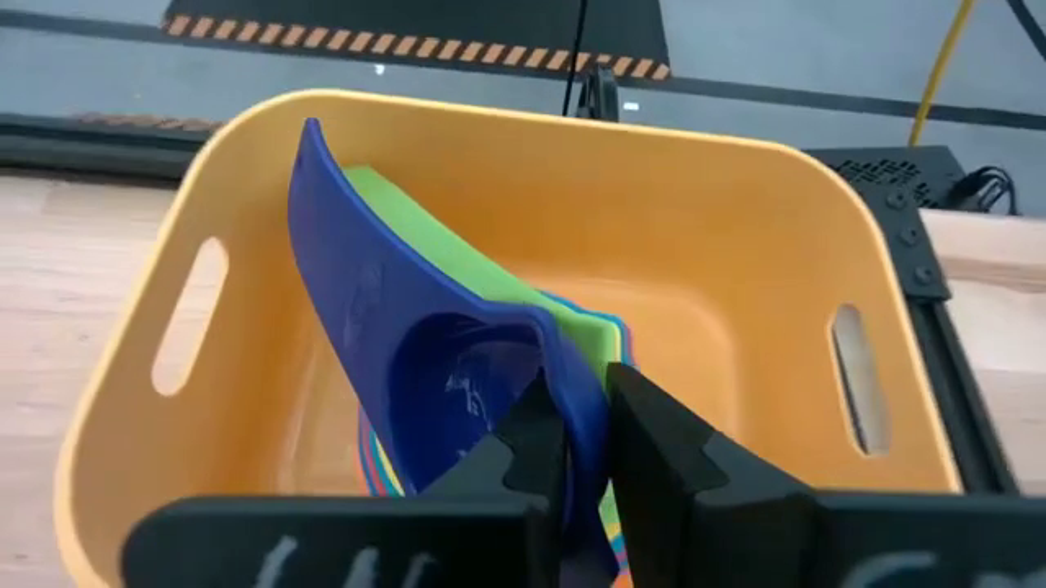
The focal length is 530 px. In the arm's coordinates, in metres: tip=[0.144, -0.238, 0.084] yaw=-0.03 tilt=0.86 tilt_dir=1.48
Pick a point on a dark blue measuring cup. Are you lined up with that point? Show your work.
Dark blue measuring cup: pixel (442, 350)
Spot straight below the gripper: (535, 473)
Gap right in the image ≈ -0.028 m
Gap up in the image ≈ 0.007 m
Image right, in the arm's axes = (cos(yaw), sin(yaw)) = (cos(-0.03), sin(-0.03)) = (1.000, -0.030)
Image up, in the arm's axes = (-sin(yaw), cos(yaw)) = (0.030, 1.000)
Move = gap right × image right + gap up × image up = -0.028 × (1.000, -0.030) + 0.007 × (0.030, 1.000) = (-0.028, 0.008) m
New position = tip + move = (0.144, -0.238) + (-0.028, 0.008) = (0.116, -0.230) m
Length of the move = √((-0.028)² + 0.008²) = 0.029 m
Lined up (within 0.02 m)? 0.029 ≥ 0.02, so no
